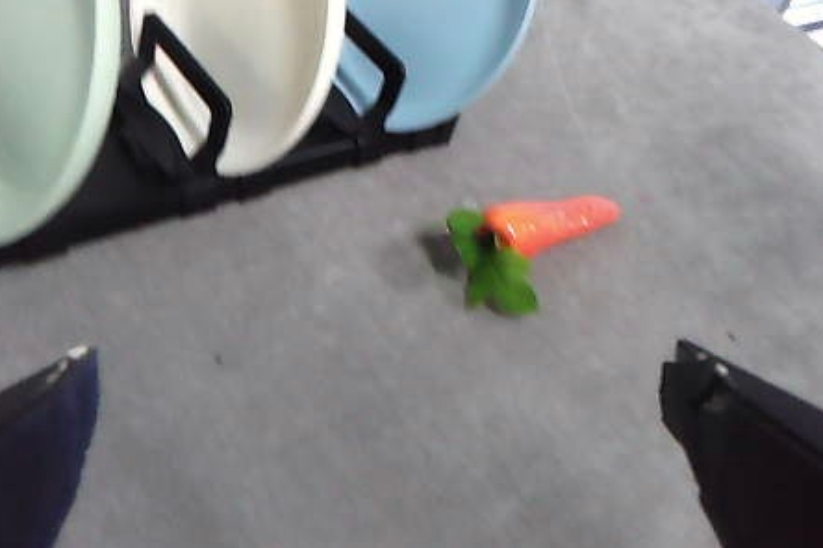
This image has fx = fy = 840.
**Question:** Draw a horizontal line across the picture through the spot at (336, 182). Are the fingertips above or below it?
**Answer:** Below

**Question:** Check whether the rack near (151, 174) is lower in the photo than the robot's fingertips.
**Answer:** No

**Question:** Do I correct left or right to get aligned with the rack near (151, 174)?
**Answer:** Left

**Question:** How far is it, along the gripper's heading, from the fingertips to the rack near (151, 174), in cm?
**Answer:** About 38.9 centimetres

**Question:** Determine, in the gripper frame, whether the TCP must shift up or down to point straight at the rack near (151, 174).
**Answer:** Down

